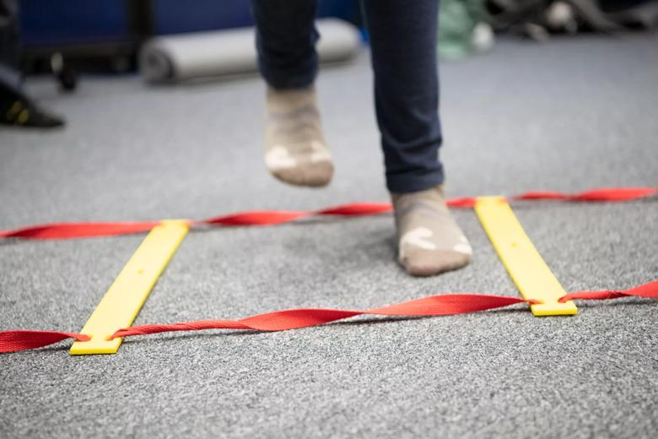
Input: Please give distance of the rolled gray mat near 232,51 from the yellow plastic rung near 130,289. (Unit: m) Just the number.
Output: 1.61
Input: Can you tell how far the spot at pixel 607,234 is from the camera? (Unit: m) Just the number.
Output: 1.56
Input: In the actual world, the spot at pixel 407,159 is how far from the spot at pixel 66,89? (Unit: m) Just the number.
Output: 1.74
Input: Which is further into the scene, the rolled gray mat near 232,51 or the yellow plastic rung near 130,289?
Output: rolled gray mat
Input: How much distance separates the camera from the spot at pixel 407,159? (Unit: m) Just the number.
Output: 1.49
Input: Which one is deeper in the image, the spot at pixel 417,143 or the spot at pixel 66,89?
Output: spot at pixel 66,89
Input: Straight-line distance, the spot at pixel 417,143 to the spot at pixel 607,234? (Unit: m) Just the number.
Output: 0.31
